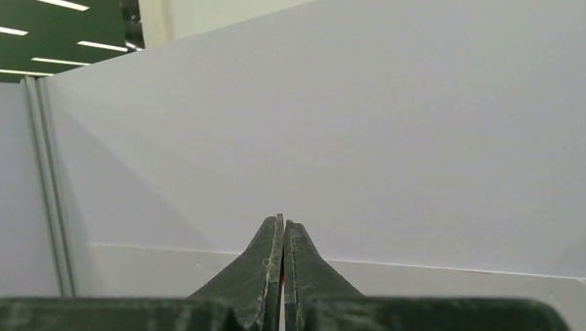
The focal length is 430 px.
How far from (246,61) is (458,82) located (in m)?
0.297

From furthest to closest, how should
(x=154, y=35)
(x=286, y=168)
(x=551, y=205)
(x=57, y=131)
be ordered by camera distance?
1. (x=154, y=35)
2. (x=57, y=131)
3. (x=286, y=168)
4. (x=551, y=205)

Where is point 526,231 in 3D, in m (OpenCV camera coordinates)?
(0.260, 0.074, 0.467)

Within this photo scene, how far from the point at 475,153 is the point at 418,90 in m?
0.099

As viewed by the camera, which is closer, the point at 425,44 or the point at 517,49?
the point at 517,49

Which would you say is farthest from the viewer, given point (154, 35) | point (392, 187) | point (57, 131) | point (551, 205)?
point (154, 35)

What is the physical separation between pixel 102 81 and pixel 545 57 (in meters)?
0.699

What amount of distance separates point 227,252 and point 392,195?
0.945 ft

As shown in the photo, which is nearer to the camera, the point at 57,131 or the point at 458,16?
the point at 458,16

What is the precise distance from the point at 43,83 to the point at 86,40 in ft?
9.353

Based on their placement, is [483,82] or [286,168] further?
[286,168]

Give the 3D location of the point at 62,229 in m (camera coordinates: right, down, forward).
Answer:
(-0.481, 0.134, 0.872)

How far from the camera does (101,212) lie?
2.679 feet

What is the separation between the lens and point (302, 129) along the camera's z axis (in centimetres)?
59.1

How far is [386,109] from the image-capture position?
0.531m

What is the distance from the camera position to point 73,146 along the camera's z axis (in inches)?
33.06

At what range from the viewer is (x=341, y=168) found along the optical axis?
0.568 metres

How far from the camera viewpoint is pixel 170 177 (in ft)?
2.364

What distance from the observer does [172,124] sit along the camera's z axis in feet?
2.314

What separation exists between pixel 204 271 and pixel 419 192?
38.4cm

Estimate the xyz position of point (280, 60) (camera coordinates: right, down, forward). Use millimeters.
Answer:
(-17, -146, 598)

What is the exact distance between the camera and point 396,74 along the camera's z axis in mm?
522

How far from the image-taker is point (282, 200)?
617 mm
